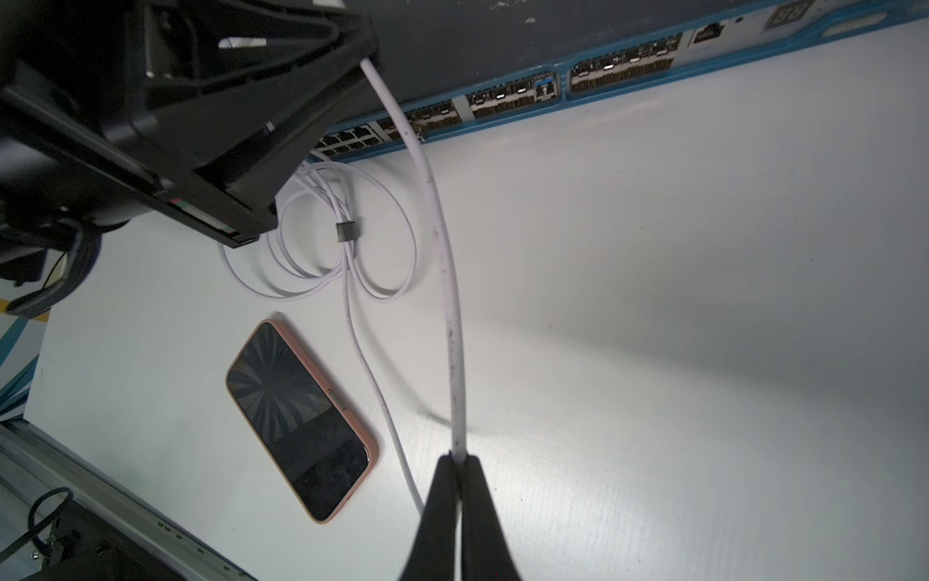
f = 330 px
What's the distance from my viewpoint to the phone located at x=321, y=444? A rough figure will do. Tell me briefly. Its depth is about 25 centimetres.
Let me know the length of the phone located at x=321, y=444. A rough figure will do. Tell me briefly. Around 15 centimetres long.
